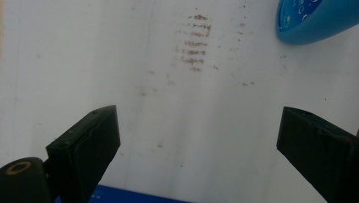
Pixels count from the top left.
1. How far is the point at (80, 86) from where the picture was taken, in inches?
10.1
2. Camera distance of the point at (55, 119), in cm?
26.6
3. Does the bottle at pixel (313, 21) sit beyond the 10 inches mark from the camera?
No
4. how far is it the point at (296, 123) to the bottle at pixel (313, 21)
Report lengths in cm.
15.1
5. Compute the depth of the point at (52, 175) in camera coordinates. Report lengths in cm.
6.1
